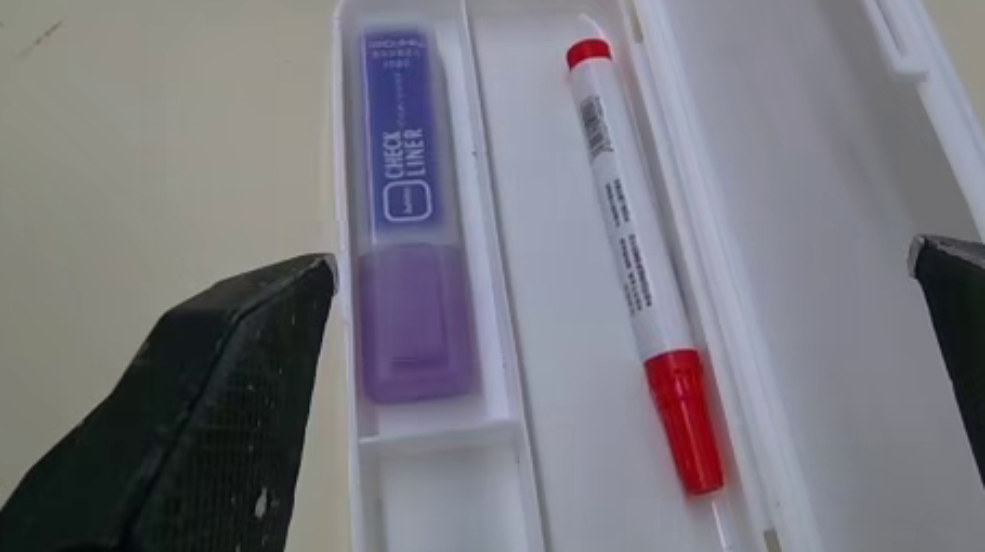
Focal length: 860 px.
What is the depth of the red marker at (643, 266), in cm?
23.2
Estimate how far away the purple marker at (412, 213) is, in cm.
22.1
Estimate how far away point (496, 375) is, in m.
0.215
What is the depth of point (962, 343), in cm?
9.1
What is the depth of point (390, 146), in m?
0.222
